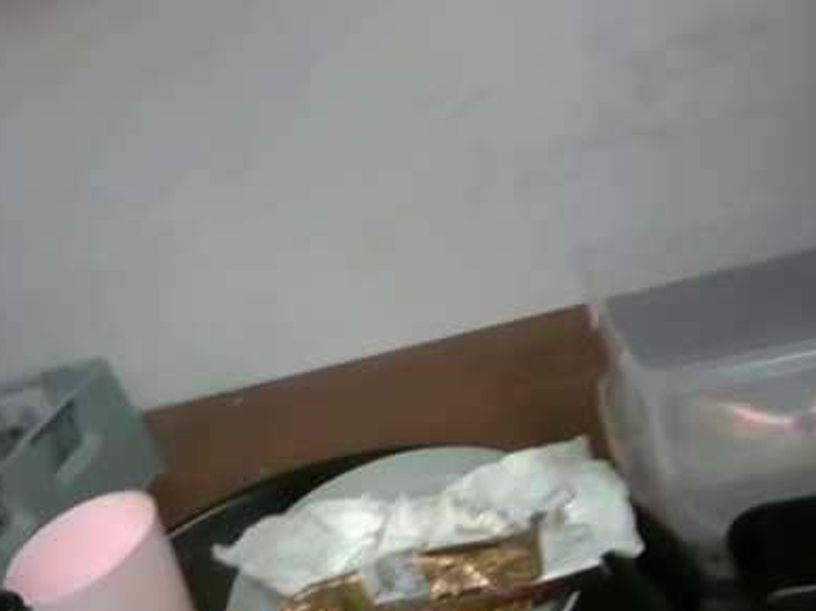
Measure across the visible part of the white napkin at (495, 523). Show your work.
Actual size ≈ 18.6 cm
Endpoints: (264, 581), (625, 491)
Apparent size = sqrt((625 - 264)^2 + (581 - 491)^2) = 372 px
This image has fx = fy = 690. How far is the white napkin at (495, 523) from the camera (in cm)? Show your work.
Depth = focal length * actual size / apparent size = 690 * 18.6 / 372 = 34.5 cm
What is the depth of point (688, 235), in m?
0.57
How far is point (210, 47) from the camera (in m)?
0.55
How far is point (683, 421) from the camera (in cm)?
27.8
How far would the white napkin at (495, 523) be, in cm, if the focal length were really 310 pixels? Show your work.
Depth = focal length * actual size / apparent size = 310 * 18.6 / 372 = 15.5 cm
